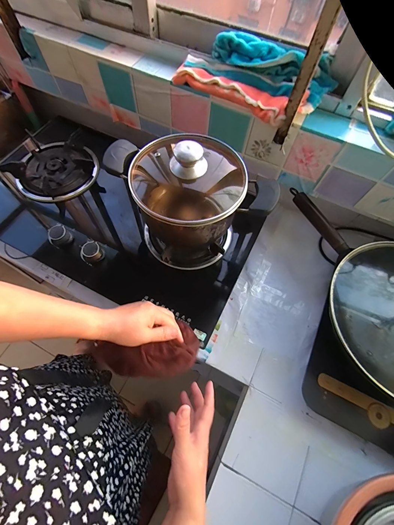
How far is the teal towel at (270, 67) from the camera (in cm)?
48.6
